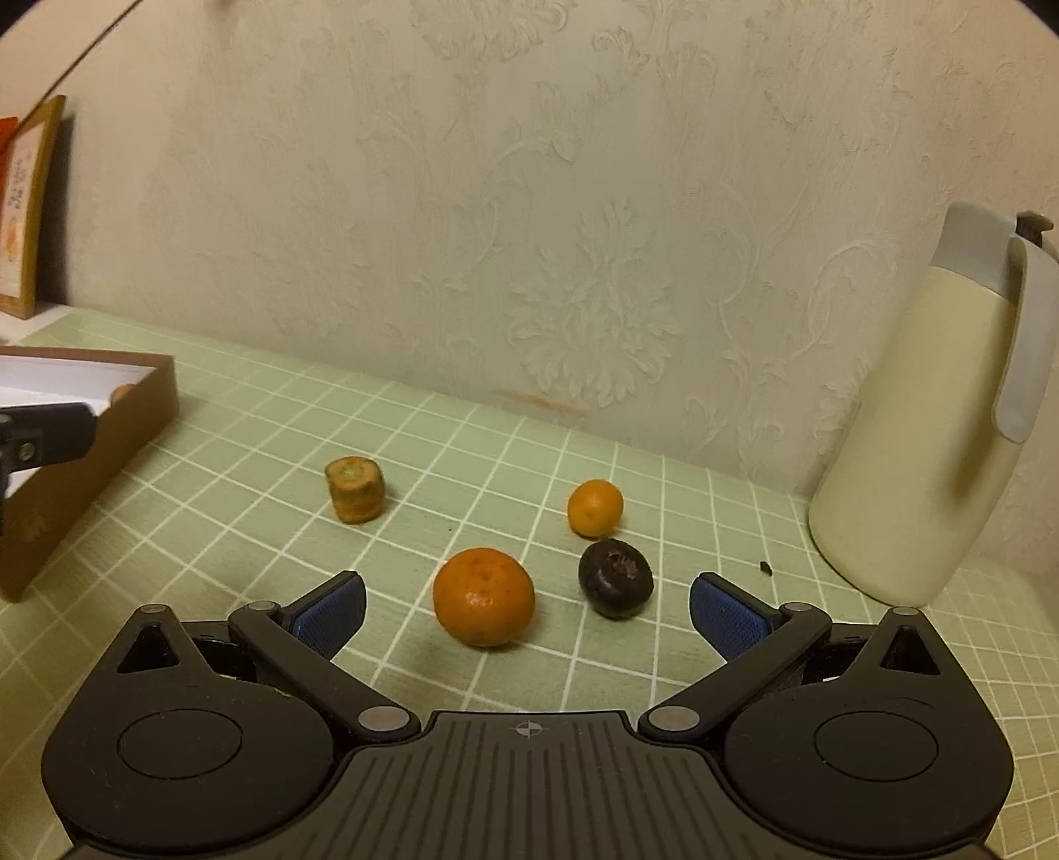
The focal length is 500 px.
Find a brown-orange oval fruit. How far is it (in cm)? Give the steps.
Pixel: (483, 593)
Opposite edges: (433, 597), (534, 597)
Apparent size = 534 - 433 = 101 px
Physical size ≈ 4.2 cm
Distance = focal length × physical size / apparent size = 500 × 4.2 / 101 = 20.8 cm
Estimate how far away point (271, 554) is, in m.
0.225
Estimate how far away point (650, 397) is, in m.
0.398
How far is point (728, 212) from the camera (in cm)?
31.5
